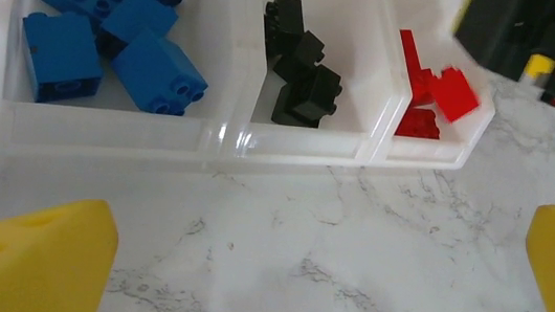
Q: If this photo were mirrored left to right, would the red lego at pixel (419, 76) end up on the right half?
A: no
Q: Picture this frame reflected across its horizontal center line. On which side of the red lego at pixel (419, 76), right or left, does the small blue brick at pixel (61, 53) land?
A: left
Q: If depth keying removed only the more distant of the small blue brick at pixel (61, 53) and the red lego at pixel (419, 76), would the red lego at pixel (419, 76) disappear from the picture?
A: yes
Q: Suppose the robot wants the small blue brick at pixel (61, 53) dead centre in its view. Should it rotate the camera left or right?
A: left
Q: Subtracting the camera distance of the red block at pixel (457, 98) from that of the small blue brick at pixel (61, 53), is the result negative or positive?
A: negative
